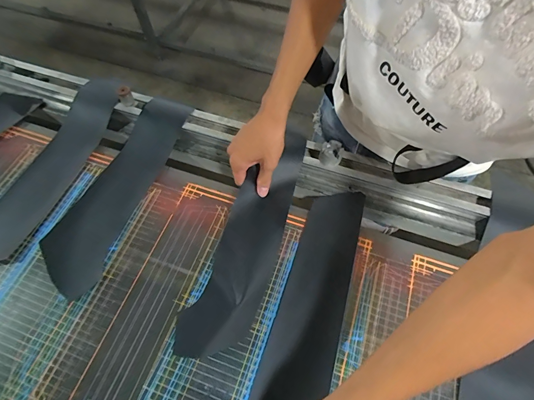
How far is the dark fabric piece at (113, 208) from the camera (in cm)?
54.1
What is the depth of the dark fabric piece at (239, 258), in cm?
47.9
